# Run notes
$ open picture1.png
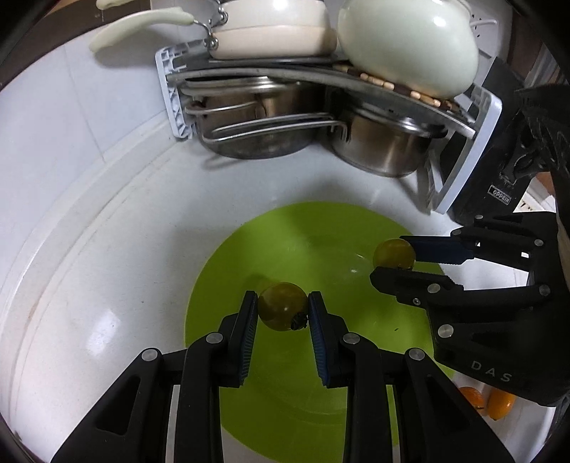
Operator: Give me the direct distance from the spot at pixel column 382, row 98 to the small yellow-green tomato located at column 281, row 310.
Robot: 191 mm
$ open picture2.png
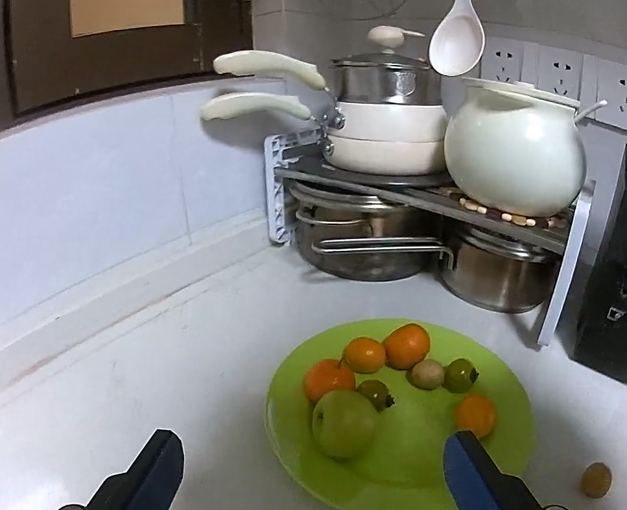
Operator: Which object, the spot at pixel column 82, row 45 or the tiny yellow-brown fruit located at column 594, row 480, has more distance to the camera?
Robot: The spot at pixel column 82, row 45
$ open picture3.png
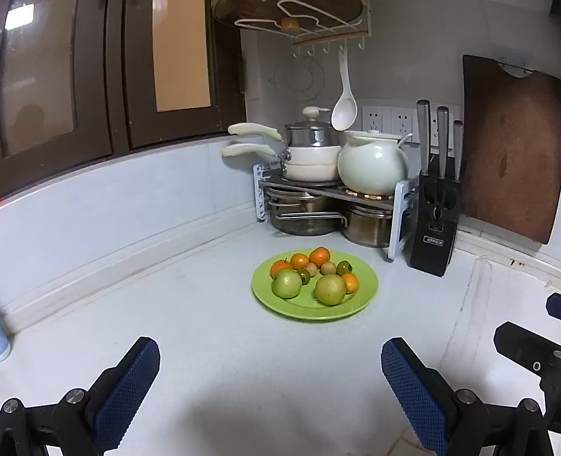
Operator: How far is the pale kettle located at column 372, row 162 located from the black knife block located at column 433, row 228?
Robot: 176 mm
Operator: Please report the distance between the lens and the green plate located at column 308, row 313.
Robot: 381 mm
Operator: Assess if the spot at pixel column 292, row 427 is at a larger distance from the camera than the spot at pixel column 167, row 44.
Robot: No
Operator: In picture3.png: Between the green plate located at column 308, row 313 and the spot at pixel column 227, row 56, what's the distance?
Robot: 714 mm
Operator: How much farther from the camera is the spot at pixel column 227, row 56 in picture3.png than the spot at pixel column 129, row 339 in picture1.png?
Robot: 519 mm
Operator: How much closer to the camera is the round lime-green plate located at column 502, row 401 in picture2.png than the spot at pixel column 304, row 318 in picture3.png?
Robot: 72 mm
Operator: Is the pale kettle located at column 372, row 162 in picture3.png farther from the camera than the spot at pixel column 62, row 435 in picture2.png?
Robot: Yes
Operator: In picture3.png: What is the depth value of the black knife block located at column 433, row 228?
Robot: 473 mm
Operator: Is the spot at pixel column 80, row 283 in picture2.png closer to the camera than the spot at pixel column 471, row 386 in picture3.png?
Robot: No
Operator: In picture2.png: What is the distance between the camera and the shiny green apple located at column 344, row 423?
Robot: 248 mm
